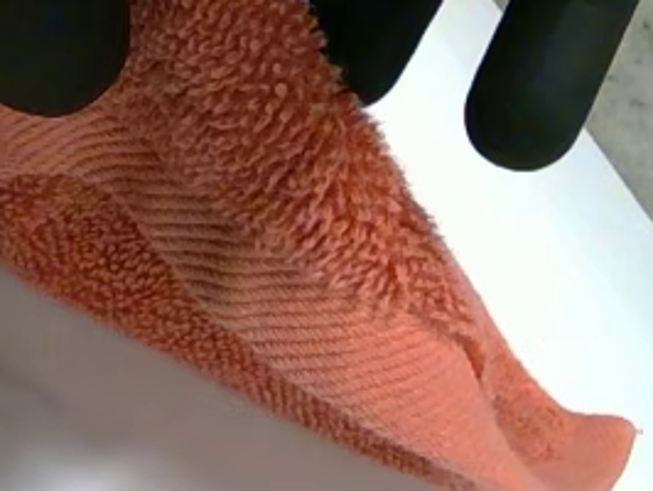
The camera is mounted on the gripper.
[INFO] the surface at (607, 386) to the surface at (219, 443) straight line: 220 millimeters
[INFO] estimated 3D distance, the surface at (13, 384) to the surface at (104, 418): 17 millimeters
[INFO] farther object (the surface at (607, 386) | the surface at (13, 384)): The surface at (607, 386)
